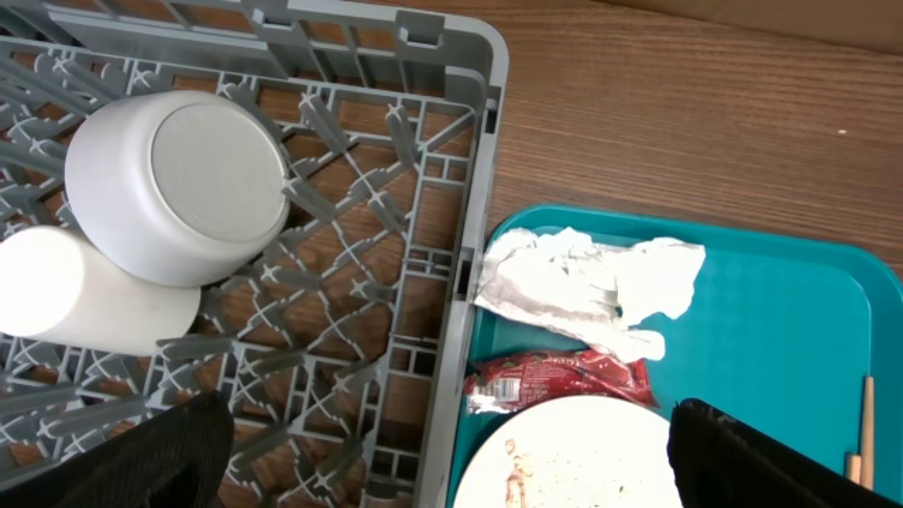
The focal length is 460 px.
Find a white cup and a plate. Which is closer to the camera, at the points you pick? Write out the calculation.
White cup: pixel (174, 157), depth ≈ 23.7 cm
Plate: pixel (574, 456), depth ≈ 31.6 cm
Depths: 23.7 < 31.6
Closer: white cup
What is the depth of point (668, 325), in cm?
33.8
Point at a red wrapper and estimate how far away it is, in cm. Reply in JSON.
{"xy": [522, 380], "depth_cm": 31.7}
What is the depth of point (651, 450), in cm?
31.1
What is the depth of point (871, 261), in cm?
32.8
